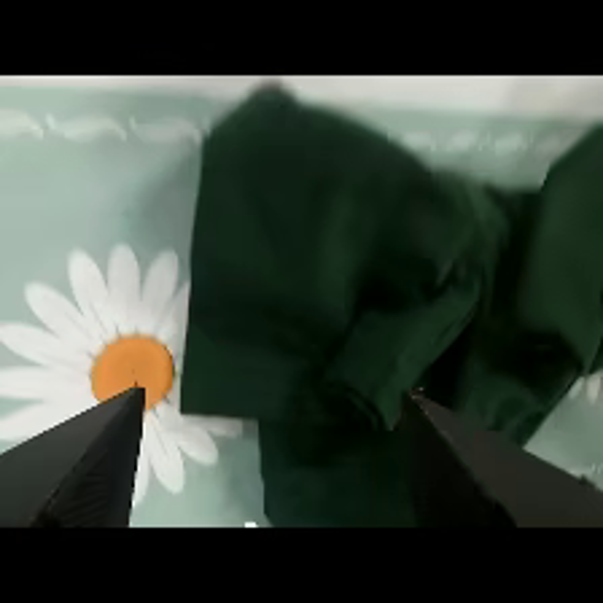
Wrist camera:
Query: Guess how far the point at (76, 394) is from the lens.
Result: Estimated at 27.6 cm.
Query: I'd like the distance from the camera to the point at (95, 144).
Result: 27.7 cm or so.
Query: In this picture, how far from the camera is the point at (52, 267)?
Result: That's 27.0 cm.
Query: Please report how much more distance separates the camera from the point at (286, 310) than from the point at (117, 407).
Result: by 18.6 cm
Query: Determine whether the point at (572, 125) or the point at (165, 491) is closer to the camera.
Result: I'd say the point at (165, 491).
